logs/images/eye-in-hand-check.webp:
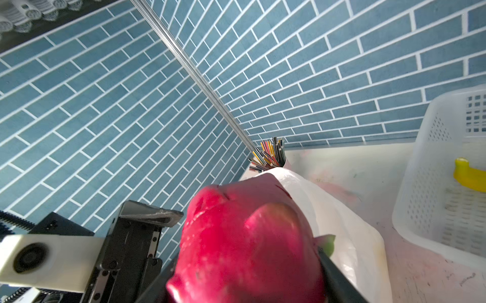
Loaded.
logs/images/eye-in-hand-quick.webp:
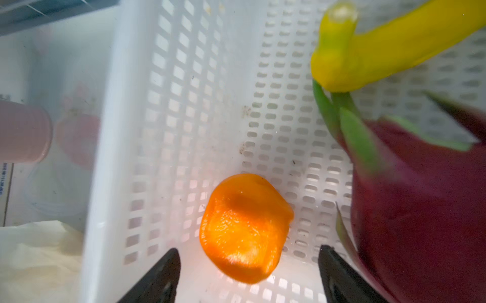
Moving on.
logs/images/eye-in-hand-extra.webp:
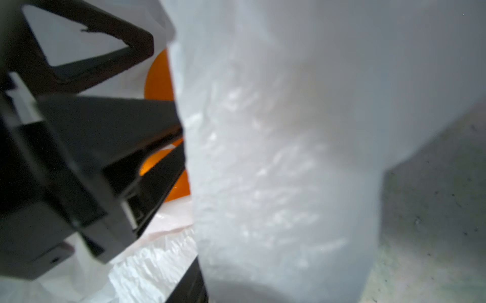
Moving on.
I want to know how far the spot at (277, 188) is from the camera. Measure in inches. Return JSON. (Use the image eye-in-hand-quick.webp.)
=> {"result_in": 6.5}
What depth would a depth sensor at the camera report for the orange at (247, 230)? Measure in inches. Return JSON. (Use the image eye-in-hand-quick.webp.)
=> {"result_in": 4.7}
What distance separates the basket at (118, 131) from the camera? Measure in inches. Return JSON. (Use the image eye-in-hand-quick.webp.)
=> {"result_in": 3.6}
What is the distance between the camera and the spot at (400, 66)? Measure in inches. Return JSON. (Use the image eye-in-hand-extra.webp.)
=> {"result_in": 4.8}
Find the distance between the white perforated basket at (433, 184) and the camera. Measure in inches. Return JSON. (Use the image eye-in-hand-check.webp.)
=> {"result_in": 13.4}
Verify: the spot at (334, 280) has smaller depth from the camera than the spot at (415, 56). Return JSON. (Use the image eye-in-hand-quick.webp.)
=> {"result": true}
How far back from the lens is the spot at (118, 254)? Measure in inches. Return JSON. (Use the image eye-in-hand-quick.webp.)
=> {"result_in": 3.8}
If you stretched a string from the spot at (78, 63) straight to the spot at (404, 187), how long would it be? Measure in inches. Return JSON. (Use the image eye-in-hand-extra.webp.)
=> {"result_in": 8.7}
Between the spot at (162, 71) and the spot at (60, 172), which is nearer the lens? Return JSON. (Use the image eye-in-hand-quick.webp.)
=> {"result": "spot at (162, 71)"}
